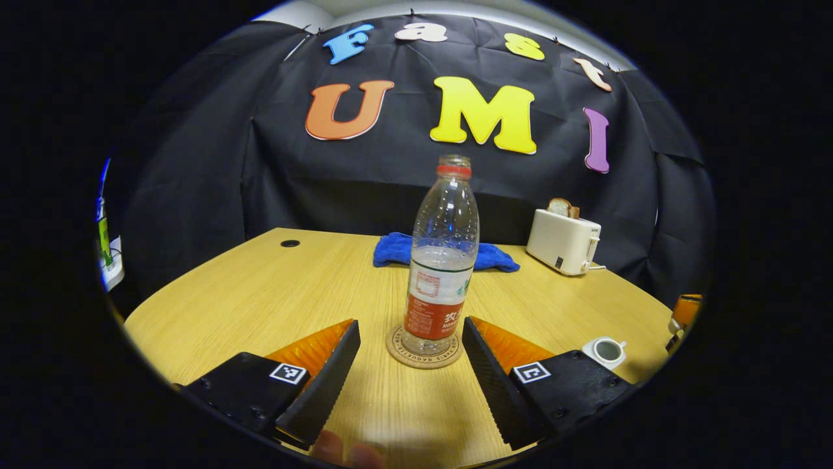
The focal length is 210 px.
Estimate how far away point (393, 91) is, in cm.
46.7
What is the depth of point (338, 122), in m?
0.492
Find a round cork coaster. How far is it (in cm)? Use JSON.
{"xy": [426, 362], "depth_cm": 17.8}
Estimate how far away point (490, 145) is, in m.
0.537
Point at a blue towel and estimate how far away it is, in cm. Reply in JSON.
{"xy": [392, 251], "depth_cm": 46.0}
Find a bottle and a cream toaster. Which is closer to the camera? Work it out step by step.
Bottle: pixel (446, 227), depth ≈ 15.1 cm
Cream toaster: pixel (562, 243), depth ≈ 41.3 cm
Compare the depths: 15.1 < 41.3
Closer to the camera: bottle
